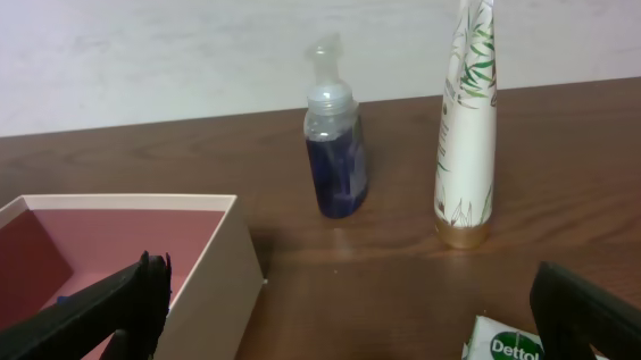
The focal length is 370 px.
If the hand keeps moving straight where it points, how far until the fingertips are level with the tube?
6.9 inches
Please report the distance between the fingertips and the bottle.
9.5 inches
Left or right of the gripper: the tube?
right
